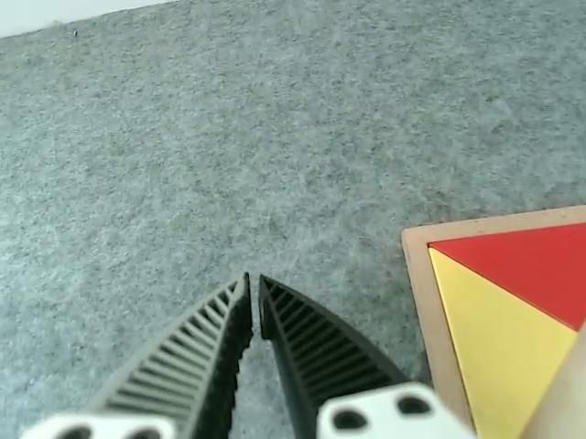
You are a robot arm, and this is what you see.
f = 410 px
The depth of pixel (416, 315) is 0.194m.
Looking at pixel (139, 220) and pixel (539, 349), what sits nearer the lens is pixel (539, 349).
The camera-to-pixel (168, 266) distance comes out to 0.230m.
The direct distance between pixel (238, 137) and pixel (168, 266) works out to 0.097m.
